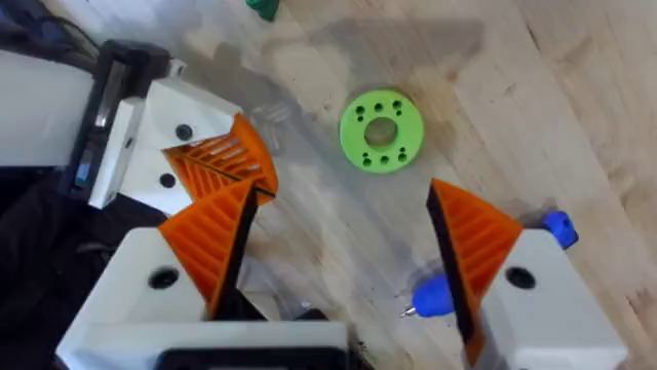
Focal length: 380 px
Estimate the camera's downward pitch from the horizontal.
approximately 68°
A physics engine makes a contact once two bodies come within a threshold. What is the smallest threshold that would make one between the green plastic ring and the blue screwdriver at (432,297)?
approximately 15.0 cm
